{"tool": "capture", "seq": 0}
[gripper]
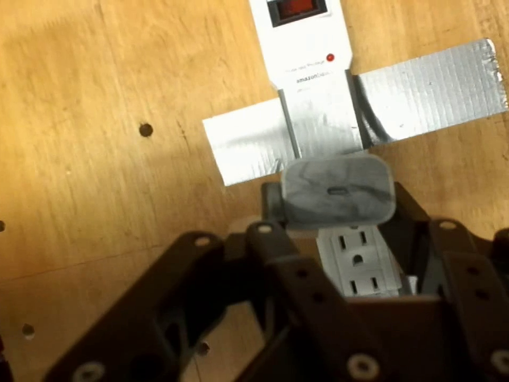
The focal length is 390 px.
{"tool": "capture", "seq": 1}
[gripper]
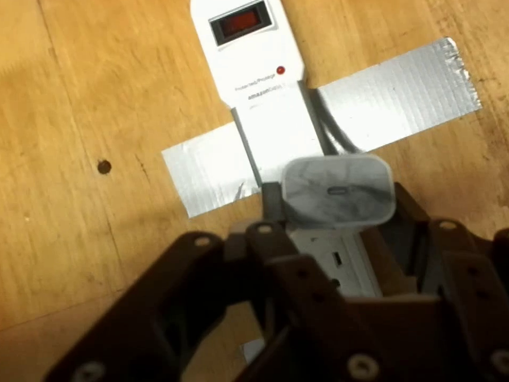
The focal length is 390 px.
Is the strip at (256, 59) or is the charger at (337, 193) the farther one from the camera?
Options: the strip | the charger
the strip
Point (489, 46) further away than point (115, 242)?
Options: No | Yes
No
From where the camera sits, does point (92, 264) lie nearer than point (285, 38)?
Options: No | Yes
No
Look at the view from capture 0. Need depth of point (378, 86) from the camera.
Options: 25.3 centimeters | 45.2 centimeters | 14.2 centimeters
25.3 centimeters
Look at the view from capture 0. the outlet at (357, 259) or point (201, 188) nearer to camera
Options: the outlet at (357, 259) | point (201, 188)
the outlet at (357, 259)
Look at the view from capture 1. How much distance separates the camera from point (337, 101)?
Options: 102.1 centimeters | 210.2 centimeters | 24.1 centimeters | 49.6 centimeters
24.1 centimeters
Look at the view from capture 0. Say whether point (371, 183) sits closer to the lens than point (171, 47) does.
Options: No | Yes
Yes
